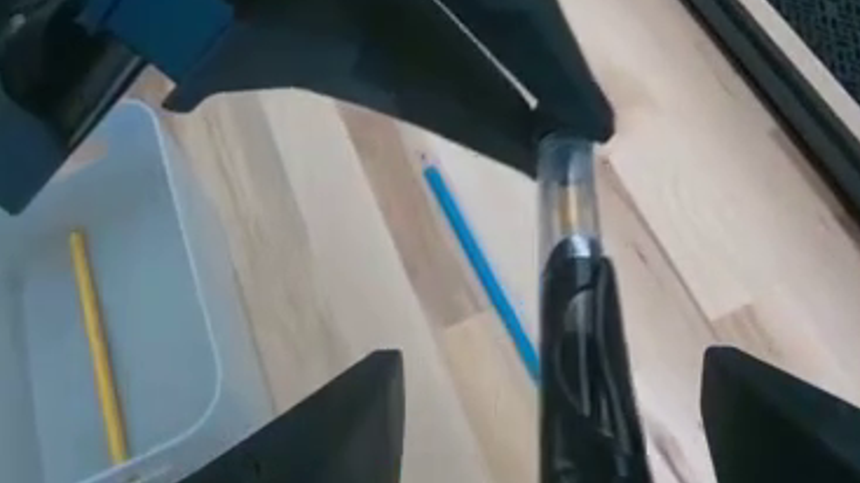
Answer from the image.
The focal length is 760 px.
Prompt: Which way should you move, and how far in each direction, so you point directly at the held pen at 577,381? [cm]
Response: right: 0.3; down: 0.1

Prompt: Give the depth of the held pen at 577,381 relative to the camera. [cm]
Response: 10.8

